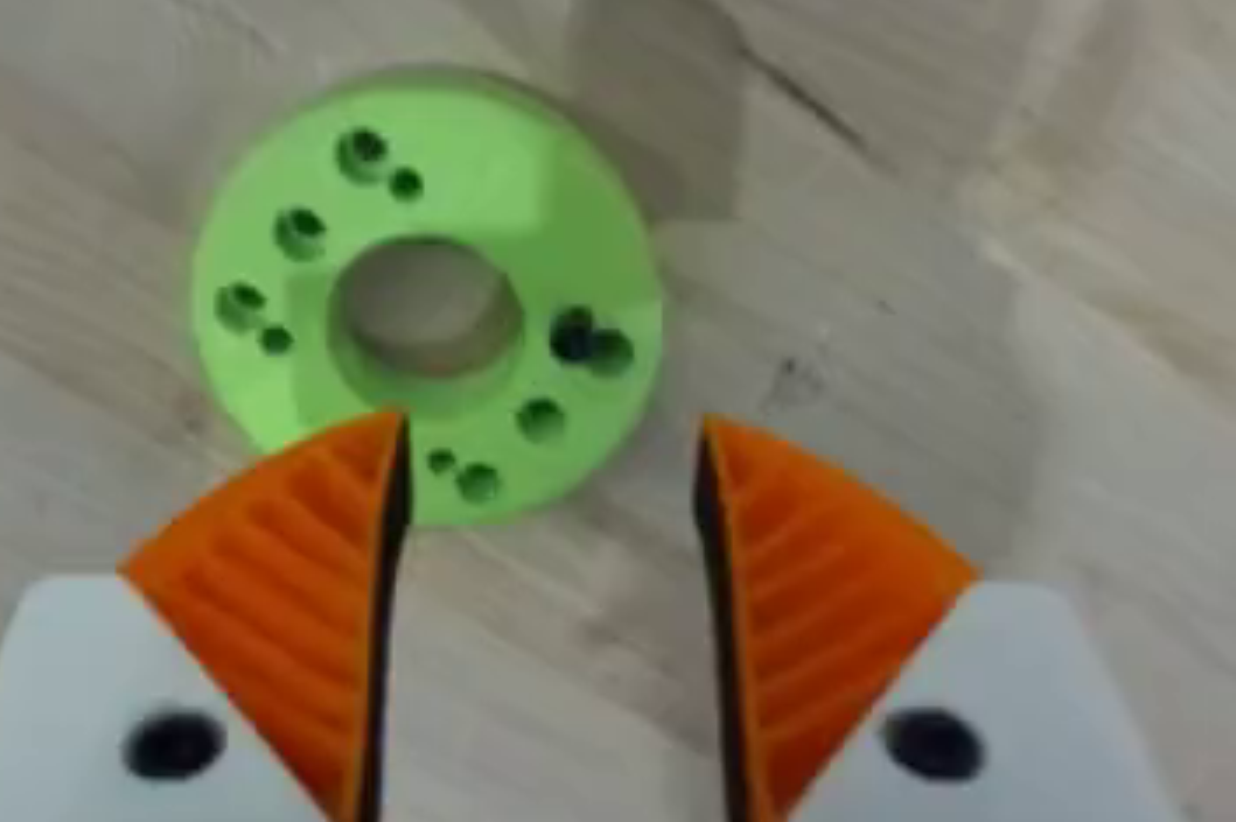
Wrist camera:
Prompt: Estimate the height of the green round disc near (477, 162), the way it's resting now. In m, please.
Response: 0.020 metres

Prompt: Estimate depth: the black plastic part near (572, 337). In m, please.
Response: 0.242 metres

